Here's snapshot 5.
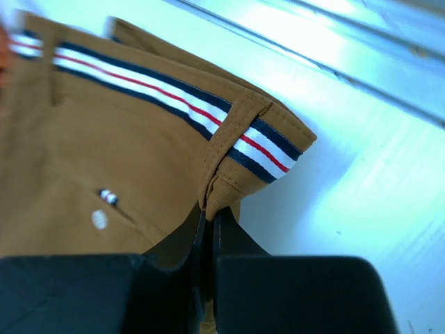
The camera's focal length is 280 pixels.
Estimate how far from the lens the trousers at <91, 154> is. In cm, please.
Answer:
21.4 centimetres.
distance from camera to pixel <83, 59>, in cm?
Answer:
20.5 centimetres.
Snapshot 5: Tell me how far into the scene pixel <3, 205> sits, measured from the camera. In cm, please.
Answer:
23.6 centimetres.
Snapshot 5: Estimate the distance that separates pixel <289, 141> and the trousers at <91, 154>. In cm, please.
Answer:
15.7 centimetres.
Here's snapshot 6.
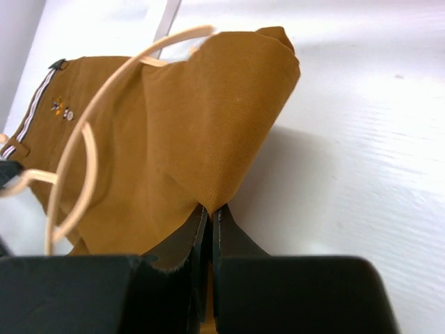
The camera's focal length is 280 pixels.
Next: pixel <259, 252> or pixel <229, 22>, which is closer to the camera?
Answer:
Pixel <259, 252>.
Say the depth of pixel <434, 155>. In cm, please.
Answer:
17.9 centimetres.
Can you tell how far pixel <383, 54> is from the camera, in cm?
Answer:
20.9 centimetres.
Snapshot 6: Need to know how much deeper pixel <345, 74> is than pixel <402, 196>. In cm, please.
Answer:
3.8 centimetres.
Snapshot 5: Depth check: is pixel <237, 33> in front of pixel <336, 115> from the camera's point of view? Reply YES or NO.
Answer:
NO.
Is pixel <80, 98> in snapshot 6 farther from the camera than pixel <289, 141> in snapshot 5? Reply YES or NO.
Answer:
YES.
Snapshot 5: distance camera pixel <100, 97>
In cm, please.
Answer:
20.9 centimetres.
